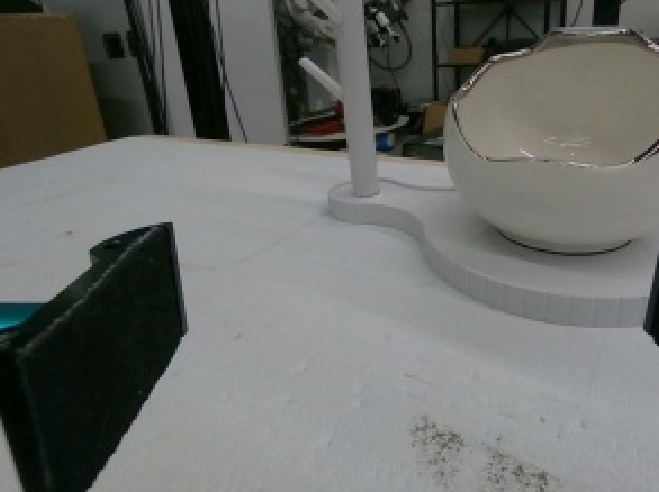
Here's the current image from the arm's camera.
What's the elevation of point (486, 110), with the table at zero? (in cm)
7.4 cm
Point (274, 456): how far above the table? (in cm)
0.0 cm
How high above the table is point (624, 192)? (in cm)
5.5 cm
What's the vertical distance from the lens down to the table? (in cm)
13.5 cm
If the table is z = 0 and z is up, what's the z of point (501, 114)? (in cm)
7.0 cm
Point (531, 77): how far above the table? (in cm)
9.0 cm
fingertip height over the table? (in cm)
8.3 cm
